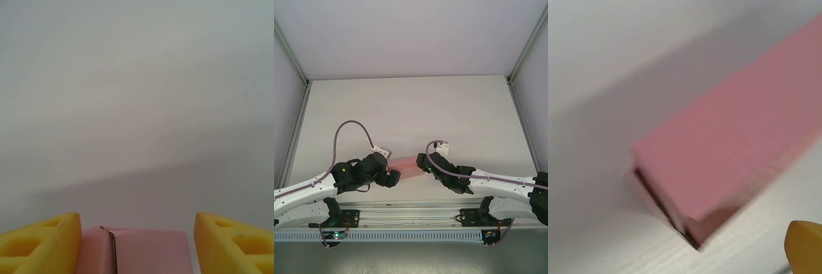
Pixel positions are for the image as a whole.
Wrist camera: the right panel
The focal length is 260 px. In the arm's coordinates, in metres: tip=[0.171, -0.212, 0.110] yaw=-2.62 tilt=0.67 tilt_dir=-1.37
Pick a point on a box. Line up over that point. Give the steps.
Box: pixel (751, 138)
Where the gripper would land: (632, 208)
Error right in the image ≈ 0.038 m
Error up in the image ≈ 0.036 m
Image right, in the arm's axes = (cos(yaw), sin(yaw)) = (cos(-2.62), sin(-2.62)) = (-0.867, -0.498)
Image up, in the arm's axes = (-sin(yaw), cos(yaw)) = (0.498, -0.867)
Move = error right × image right + error up × image up = 0.038 × (-0.867, -0.498) + 0.036 × (0.498, -0.867) = (-0.015, -0.050) m
Target = tip + move = (0.171, -0.212) + (-0.015, -0.050) = (0.156, -0.262) m
Length of the move = √((-0.015)² + (-0.050)²) = 0.052 m
Lined up to begin with (within 0.02 m)? 0.052 ≥ 0.02, so no
